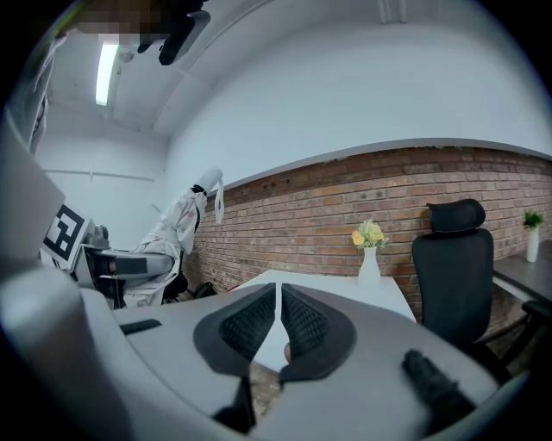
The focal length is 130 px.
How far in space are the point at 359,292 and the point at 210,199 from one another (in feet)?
5.124

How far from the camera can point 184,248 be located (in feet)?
0.552

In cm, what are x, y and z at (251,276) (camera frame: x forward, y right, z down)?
(106.4, -22.4, 49.0)

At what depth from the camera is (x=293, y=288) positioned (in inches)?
3.76

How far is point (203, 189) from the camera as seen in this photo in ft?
0.696

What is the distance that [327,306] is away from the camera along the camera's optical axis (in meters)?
0.069

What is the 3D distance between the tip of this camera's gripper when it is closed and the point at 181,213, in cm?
16.4

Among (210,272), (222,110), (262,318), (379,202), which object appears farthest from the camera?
(210,272)

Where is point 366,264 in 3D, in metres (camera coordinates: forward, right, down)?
(0.510, 0.408, 0.203)

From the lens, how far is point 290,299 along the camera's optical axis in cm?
9.0

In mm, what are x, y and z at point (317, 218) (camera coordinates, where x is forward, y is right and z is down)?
(777, 247, -12)

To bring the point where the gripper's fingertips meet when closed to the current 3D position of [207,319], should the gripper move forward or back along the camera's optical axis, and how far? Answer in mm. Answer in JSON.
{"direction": "back", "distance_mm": 53}

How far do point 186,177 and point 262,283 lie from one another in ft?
5.339

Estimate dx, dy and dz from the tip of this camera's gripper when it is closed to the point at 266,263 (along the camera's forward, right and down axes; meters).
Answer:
(0.873, -0.080, 0.286)

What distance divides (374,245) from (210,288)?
1.640m

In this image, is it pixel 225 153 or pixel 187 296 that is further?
pixel 187 296

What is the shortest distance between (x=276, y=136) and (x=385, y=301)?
1.037 metres

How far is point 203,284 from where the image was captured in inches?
53.84

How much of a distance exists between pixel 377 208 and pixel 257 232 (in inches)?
32.66

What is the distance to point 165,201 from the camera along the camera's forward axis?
2083mm

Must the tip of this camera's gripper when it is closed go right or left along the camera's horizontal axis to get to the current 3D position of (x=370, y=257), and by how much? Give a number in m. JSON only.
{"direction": "right", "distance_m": 0.423}

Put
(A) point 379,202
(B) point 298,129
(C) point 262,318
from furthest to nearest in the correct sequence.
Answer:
(B) point 298,129 → (A) point 379,202 → (C) point 262,318

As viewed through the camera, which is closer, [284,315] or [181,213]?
[284,315]

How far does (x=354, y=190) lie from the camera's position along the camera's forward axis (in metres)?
0.663

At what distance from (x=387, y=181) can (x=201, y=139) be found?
6.079 feet

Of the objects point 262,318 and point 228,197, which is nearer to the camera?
point 262,318

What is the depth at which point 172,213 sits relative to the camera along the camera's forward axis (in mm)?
165
